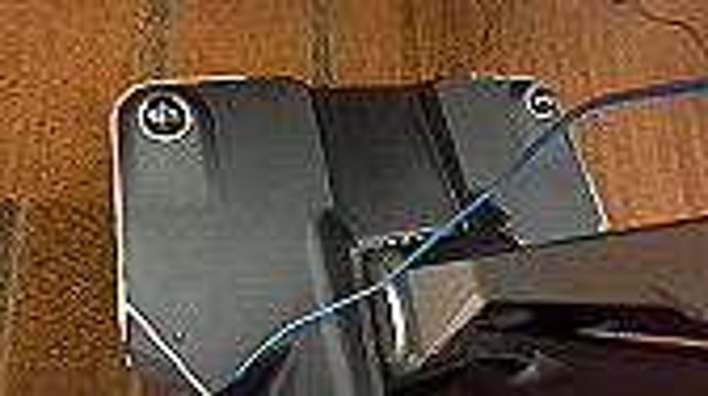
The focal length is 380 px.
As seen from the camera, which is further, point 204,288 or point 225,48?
point 225,48

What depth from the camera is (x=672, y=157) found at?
3.706 feet

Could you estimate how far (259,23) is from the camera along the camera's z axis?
0.784m

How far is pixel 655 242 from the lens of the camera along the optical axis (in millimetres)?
183

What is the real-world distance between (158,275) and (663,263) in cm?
40.4

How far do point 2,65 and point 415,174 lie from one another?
2.264ft

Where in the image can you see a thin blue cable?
[465, 212]

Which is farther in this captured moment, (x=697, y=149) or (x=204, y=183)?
(x=697, y=149)

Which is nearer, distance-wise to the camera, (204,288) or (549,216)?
(204,288)

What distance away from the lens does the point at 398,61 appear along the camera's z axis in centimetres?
88.5

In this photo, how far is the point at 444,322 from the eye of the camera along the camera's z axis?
31.4cm

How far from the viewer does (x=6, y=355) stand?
0.562 m

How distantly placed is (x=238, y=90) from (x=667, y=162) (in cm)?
125.1

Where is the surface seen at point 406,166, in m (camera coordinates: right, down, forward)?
(0.073, -0.044, 0.528)

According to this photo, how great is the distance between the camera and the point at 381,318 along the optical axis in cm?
36.7

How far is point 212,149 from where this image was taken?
1.412ft

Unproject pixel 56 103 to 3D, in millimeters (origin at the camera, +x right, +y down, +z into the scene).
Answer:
(-494, -159, 636)

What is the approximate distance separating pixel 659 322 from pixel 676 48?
1.468 m
